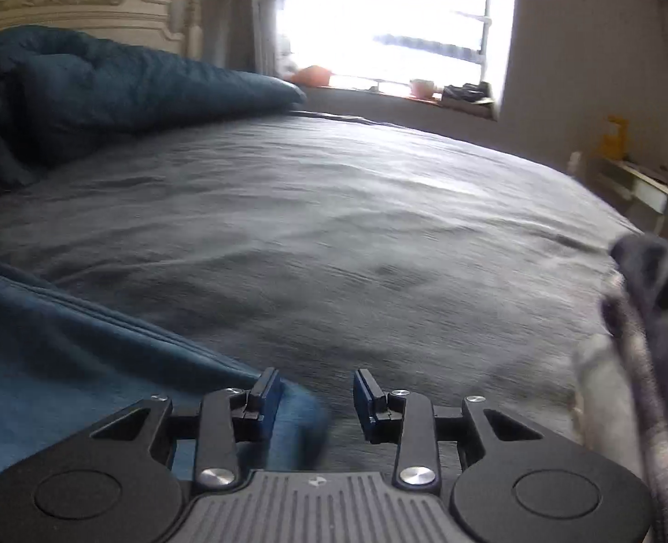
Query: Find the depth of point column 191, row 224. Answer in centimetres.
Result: About 33.6 centimetres.
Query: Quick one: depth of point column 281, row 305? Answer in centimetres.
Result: It's roughly 22.5 centimetres from the lens.
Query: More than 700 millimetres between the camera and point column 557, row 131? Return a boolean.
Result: True
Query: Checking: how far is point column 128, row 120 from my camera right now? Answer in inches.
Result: 28.3 inches, roughly.
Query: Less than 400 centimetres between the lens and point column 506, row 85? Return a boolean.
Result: True
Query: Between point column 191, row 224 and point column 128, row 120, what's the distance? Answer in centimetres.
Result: About 64.5 centimetres.
